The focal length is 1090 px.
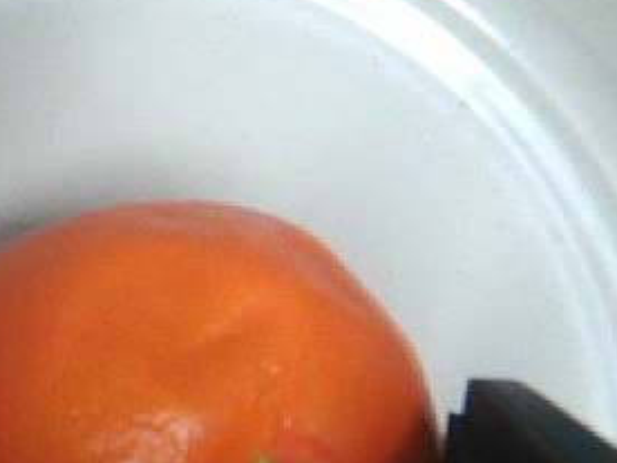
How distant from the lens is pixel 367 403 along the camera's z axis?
11.1 centimetres

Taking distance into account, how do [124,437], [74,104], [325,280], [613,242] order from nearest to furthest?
[124,437] < [325,280] < [74,104] < [613,242]

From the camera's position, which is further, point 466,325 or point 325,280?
point 466,325

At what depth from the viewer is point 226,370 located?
0.104 metres

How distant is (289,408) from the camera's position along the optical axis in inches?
4.11

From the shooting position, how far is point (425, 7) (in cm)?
18.6

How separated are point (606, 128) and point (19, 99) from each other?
3.78 inches

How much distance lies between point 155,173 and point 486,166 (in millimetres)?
57

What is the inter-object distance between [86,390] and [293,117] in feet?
0.293

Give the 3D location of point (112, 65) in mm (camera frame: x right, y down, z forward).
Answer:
(-31, -26, 172)

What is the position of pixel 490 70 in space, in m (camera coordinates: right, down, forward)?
(0.030, -0.027, 0.190)

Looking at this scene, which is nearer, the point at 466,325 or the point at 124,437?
the point at 124,437

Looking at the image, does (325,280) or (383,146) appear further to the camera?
(383,146)

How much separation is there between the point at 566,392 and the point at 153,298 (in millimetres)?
100

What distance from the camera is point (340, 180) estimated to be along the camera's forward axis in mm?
183

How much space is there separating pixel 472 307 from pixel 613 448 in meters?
0.089

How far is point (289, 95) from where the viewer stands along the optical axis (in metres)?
0.182

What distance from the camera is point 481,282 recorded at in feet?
0.618

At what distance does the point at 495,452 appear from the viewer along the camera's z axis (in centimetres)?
10.6

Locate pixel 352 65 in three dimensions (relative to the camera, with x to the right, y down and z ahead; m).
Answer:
(0.007, -0.028, 0.186)

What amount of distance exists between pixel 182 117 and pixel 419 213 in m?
0.043

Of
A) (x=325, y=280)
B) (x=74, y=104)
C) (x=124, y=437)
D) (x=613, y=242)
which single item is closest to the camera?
(x=124, y=437)

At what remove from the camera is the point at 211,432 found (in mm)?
100
